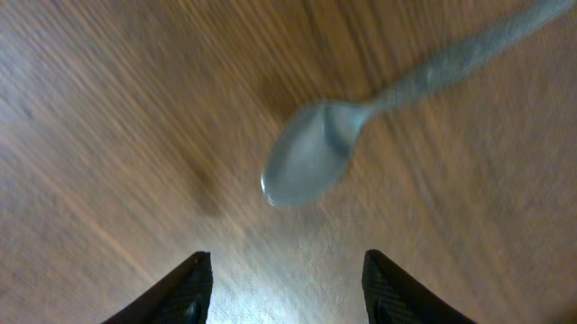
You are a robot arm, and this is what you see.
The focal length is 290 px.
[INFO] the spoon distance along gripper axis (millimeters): 28
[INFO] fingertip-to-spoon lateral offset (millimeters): right 9
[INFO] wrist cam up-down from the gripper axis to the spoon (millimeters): up 28
